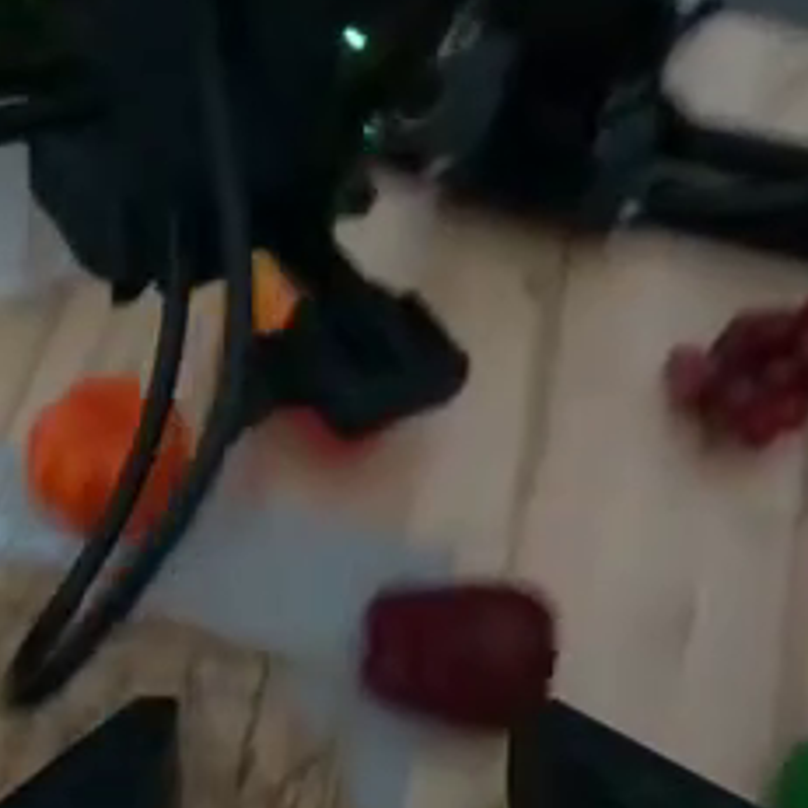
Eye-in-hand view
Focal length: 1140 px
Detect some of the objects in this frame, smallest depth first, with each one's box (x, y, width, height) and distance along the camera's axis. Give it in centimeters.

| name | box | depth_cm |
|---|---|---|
| dark red fruit | [360, 584, 196, 147] | 47.0 |
| orange pumpkin | [24, 374, 165, 165] | 50.5 |

